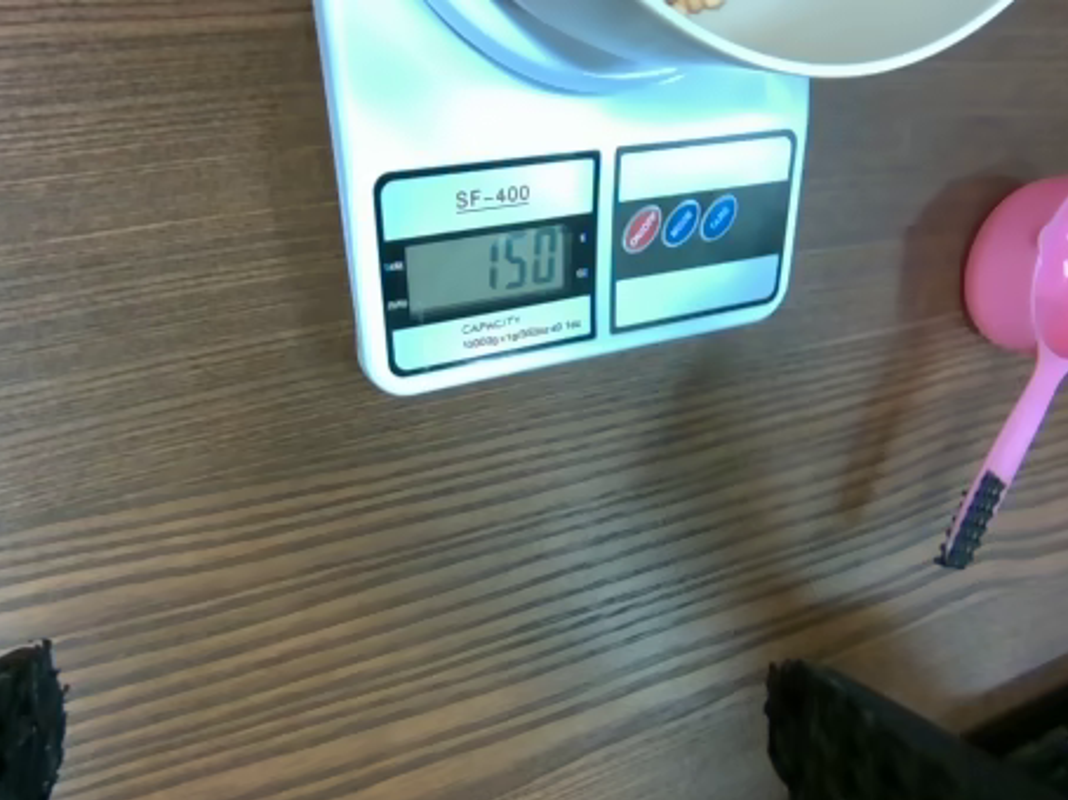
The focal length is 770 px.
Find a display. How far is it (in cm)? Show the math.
Location: (497, 267)
Edge pixels: (484, 237), (493, 299)
Size in the image = √((493 - 484)² + (299 - 237)²) = 63 px
True size ≈ 1.8 cm
Distance = focal length × true size / size in the image = 770 × 1.8 / 63 = 22.0 cm
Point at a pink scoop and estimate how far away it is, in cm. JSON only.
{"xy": [1062, 290], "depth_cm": 31.4}
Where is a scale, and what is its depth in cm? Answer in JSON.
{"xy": [570, 180], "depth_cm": 21.3}
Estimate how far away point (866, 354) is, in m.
0.302
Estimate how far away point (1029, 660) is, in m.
0.402
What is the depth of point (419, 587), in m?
0.252
